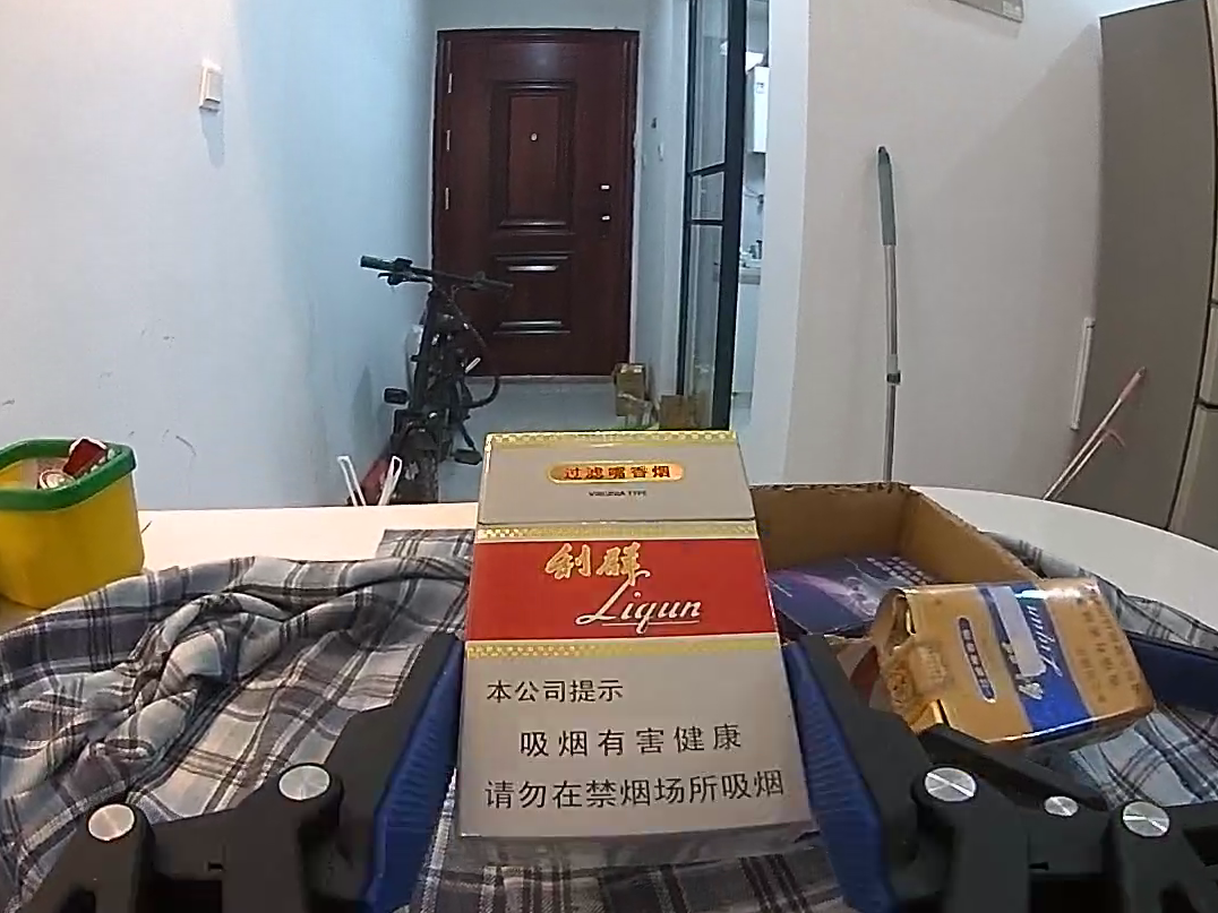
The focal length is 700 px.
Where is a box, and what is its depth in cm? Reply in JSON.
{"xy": [629, 728], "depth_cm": 10.4}
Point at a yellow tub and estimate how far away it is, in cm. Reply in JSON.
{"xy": [63, 543], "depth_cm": 31.9}
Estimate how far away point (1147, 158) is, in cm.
130.9
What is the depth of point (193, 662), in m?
0.273
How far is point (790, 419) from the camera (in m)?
1.636
